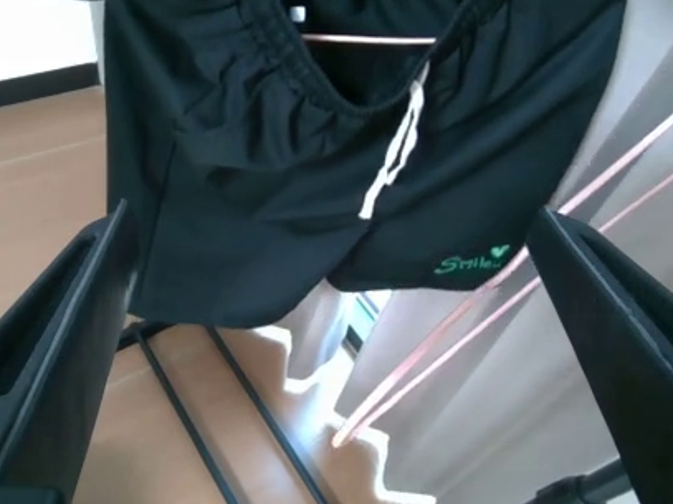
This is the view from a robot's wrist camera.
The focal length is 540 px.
From the viewpoint of this photo, the spot at pixel [609, 136] is fifty-one centimetres away.
When the spot at pixel [493, 337] and the spot at pixel [167, 116] are compared by camera distance, the farther is the spot at pixel [493, 337].
The Euclidean distance from the spot at pixel [609, 136] to the spot at pixel [576, 95] measures six centimetres.
Out of the spot at pixel [576, 95] and the spot at pixel [209, 410], closest to the camera is the spot at pixel [576, 95].
